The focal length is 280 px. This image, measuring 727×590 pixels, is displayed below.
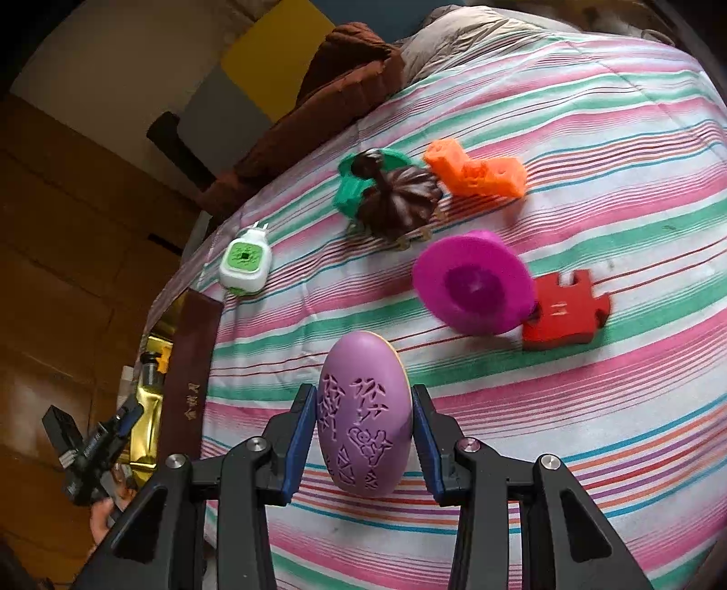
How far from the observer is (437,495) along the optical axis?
0.062 m

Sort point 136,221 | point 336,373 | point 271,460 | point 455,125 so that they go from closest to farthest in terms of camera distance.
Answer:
point 271,460
point 336,373
point 455,125
point 136,221

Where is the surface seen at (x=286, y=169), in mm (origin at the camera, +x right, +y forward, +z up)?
(-120, 392, 236)

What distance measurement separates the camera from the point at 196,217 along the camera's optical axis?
1.334m

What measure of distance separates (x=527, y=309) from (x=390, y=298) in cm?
9.2

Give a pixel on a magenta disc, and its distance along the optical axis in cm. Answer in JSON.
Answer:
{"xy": [475, 286], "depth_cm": 11.7}

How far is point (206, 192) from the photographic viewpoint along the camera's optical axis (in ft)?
1.512

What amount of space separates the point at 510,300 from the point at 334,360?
0.078 meters

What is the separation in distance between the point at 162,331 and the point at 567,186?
600mm

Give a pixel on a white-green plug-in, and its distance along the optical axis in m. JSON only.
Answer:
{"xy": [246, 266], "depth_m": 0.253}

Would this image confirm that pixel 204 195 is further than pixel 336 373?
Yes

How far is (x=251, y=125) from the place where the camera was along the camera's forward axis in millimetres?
751

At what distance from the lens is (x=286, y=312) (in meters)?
0.241

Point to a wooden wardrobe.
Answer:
[68, 227]

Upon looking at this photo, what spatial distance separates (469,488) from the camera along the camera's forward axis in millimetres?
60

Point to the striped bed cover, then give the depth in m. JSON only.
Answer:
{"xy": [568, 409], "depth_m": 0.093}

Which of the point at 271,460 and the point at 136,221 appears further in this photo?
the point at 136,221

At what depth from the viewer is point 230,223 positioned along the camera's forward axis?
0.462 meters

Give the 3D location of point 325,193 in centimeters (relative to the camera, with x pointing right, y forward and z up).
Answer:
(-3.9, 28.4, 13.5)

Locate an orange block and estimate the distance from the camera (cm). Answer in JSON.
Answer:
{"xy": [475, 175], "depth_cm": 14.9}

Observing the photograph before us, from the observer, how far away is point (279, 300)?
254 millimetres

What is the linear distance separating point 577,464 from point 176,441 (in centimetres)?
32.7
